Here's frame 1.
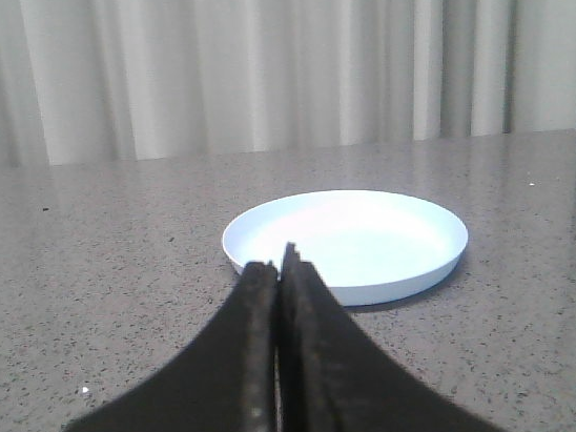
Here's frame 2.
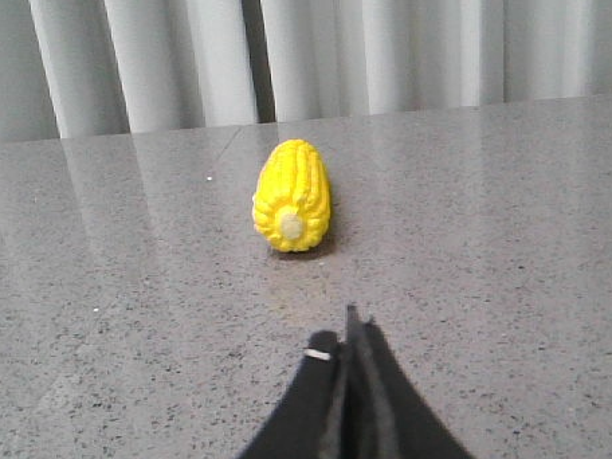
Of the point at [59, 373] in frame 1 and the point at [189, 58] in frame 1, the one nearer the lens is the point at [59, 373] in frame 1.
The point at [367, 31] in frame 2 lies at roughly 28 inches from the camera.
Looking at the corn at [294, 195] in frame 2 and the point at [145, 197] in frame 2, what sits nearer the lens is the corn at [294, 195] in frame 2.
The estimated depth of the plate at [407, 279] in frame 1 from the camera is 13 inches.
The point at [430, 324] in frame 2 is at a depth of 13 inches.
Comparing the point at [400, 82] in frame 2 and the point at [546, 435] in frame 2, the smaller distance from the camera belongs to the point at [546, 435] in frame 2.
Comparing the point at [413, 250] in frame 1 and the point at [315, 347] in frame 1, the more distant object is the point at [413, 250] in frame 1.
